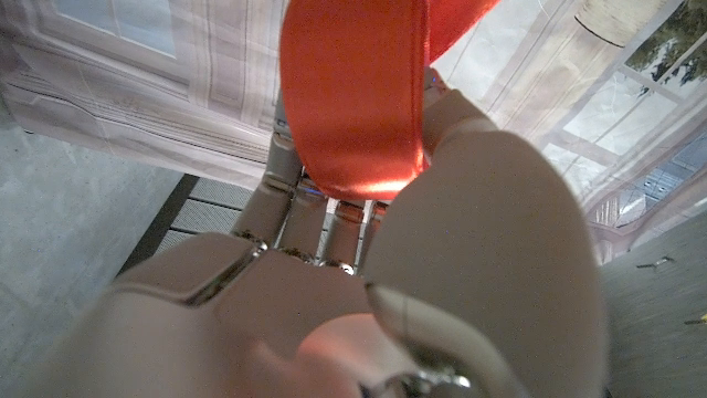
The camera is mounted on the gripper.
What's the depth to point (296, 250)? Report lengths in meters. Leave out the unit.
0.11

What's the depth to point (579, 126)? Report lengths in meters. Leave out the unit.
0.49

What's the depth to point (546, 75)? Report lengths in meters. Leave out the unit.
0.43

What's the depth to point (631, 322)? Report lengths in meters. Leave out the unit.
1.47

What's the depth to point (571, 110)? Report lengths in meters. Leave out the unit.
0.47

What's the depth to point (71, 92)? Report lengths in meters. Leave out the unit.
0.47

